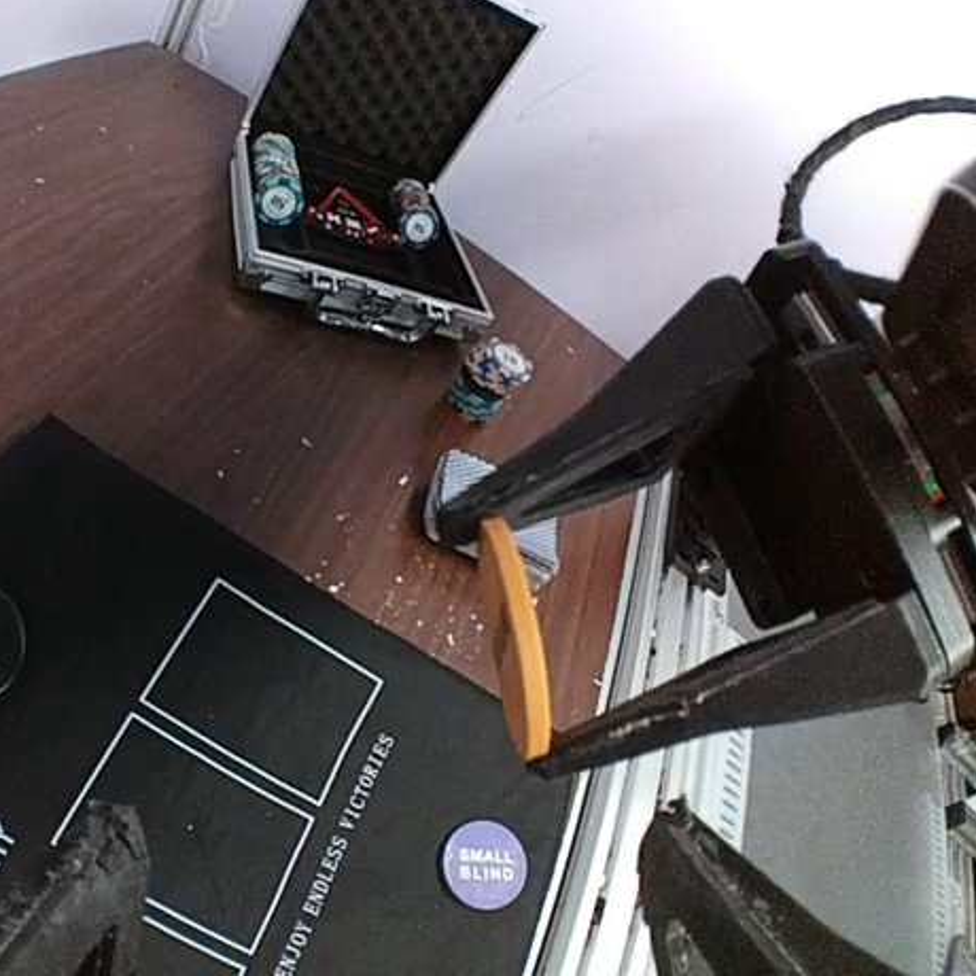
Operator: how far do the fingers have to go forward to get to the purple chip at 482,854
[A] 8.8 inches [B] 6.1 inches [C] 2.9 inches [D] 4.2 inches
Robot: B
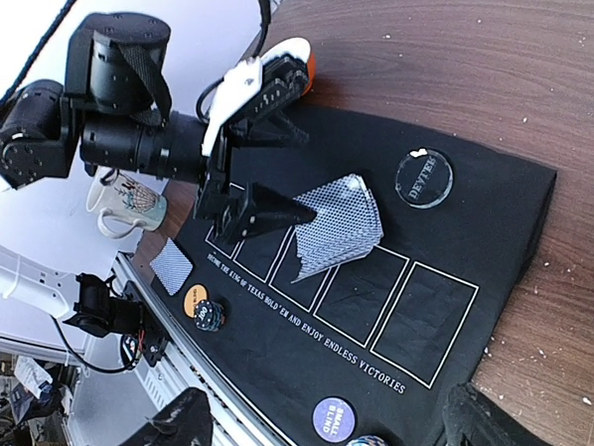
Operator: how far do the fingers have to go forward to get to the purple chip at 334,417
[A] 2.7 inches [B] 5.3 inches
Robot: B
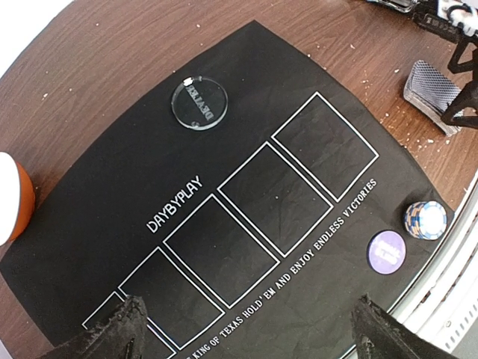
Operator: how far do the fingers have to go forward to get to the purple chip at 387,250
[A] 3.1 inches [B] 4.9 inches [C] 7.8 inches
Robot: B
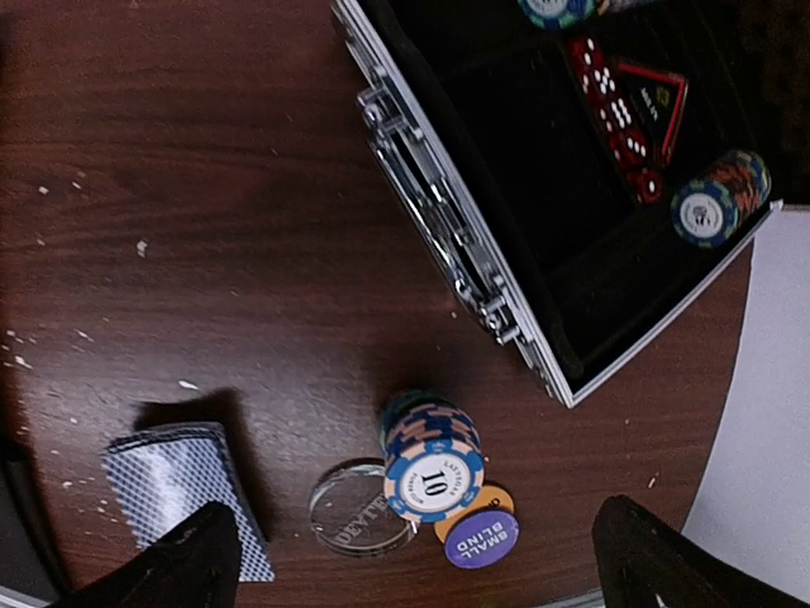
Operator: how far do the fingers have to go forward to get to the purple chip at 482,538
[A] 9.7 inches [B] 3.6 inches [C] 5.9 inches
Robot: B
